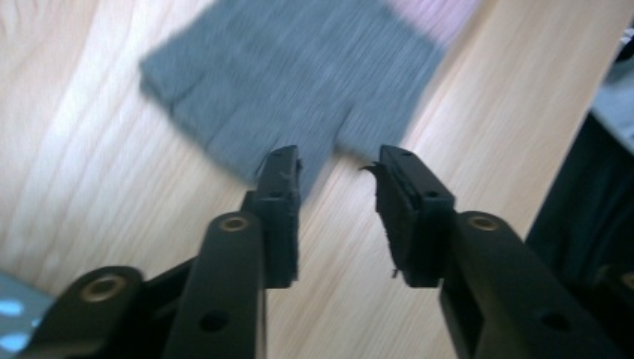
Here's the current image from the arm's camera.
depth check: the spot at (30, 50) beyond the spot at (450, 207)? Return a boolean. true
depth check: the spot at (459, 265) beyond the spot at (362, 261)? Return a boolean. false
depth check: the spot at (99, 243) beyond the spot at (500, 229)? Return a boolean. true
How far away does the spot at (24, 47) sit from the point where this was shot? Reply in plain English. That's 5.7 in.
